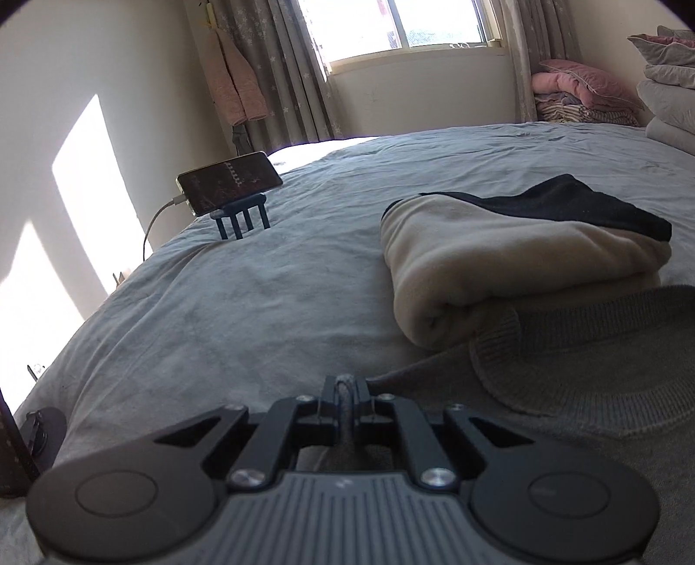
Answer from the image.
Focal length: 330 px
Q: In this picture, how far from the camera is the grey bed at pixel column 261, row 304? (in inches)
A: 10.3 in
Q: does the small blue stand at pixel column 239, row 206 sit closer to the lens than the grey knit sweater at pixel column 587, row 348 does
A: no
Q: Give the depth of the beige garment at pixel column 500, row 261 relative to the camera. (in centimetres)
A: 15.1 cm
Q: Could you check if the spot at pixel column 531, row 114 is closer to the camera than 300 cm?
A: yes
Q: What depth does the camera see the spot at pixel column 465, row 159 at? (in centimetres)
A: 56.5 cm
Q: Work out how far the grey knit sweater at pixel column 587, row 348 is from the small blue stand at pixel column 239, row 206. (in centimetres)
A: 44.8 cm
